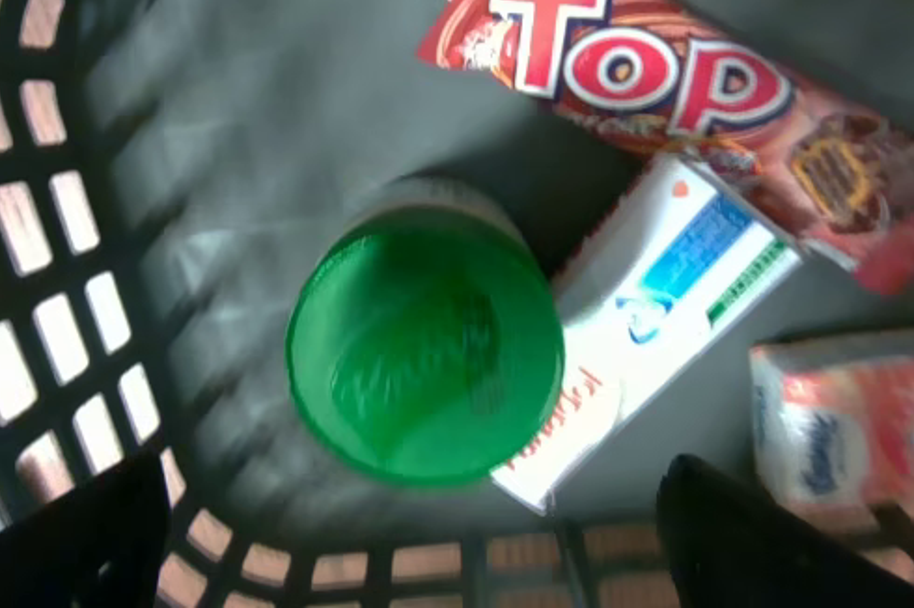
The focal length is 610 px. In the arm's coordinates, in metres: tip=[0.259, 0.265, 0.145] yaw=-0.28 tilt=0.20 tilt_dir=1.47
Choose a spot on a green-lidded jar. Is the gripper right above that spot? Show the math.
Green-lidded jar: at (426, 344)
Spot straight below the gripper: (410, 373)
Error right in the picture ≈ 0.003 m
Error up in the picture ≈ 0.007 m
Picture right, in the arm's axes = (cos(yaw), sin(yaw)) = (cos(-0.28), sin(-0.28)) = (0.961, -0.276)
Picture up, in the arm's axes = (-sin(yaw), cos(yaw)) = (0.276, 0.961)
Move = error right × picture right + error up × picture up = 0.003 × (0.961, -0.276) + 0.007 × (0.276, 0.961) = (0.005, 0.006) m
New position = tip + move = (0.259, 0.265) + (0.005, 0.006) = (0.264, 0.271) m
Length of the move = √(0.005² + 0.006²) = 0.008 m
Lined up (within 0.02 m)? 0.008 < 0.02, so yes
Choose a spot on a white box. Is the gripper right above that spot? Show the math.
White box: at (687, 256)
Spot straight below the gripper: (410, 373)
Error right in the picture ≈ 0.082 m
Error up in the picture ≈ 0.015 m
Picture right, in the arm's axes = (cos(yaw), sin(yaw)) = (cos(-0.28), sin(-0.28)) = (0.961, -0.276)
Picture up, in the arm's axes = (-sin(yaw), cos(yaw)) = (0.276, 0.961)
Move = error right × picture right + error up × picture up = 0.082 × (0.961, -0.276) + 0.015 × (0.276, 0.961) = (0.083, -0.008) m
New position = tip + move = (0.259, 0.265) + (0.083, -0.008) = (0.342, 0.257) m
Length of the move = √(0.083² + (-0.008)²) = 0.083 m
Lined up (within 0.02 m)? 0.083 ≥ 0.02, so no
